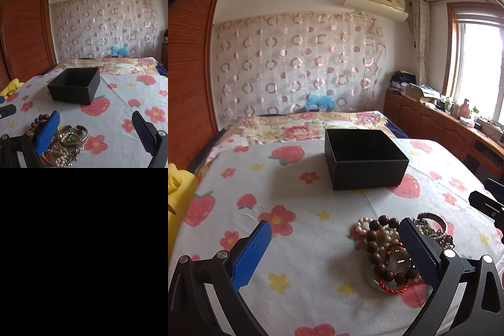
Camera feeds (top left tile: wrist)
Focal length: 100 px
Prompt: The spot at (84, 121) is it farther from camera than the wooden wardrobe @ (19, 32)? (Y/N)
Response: N

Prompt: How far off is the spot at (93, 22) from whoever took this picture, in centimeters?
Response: 180.8

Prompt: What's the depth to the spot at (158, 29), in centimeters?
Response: 143.3

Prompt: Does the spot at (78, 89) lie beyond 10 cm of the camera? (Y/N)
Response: Y

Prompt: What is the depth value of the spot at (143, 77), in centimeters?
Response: 34.4

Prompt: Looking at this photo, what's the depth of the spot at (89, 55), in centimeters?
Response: 221.4

